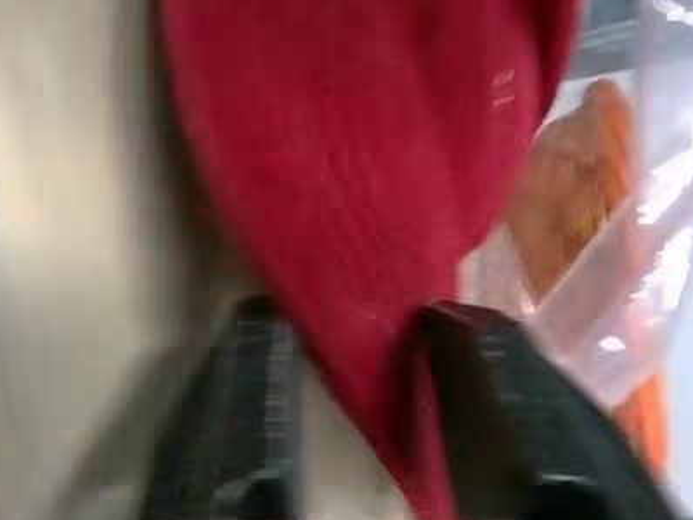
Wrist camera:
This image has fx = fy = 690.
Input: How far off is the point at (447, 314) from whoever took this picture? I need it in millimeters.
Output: ~101 millimeters
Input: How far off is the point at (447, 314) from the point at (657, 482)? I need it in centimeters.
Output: ~3.7 centimeters
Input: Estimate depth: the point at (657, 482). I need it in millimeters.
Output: ~73 millimeters
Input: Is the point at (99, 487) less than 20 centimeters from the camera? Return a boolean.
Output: true
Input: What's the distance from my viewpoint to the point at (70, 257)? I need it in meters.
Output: ~0.087 meters
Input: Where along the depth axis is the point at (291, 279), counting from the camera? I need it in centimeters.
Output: ~9.9 centimeters
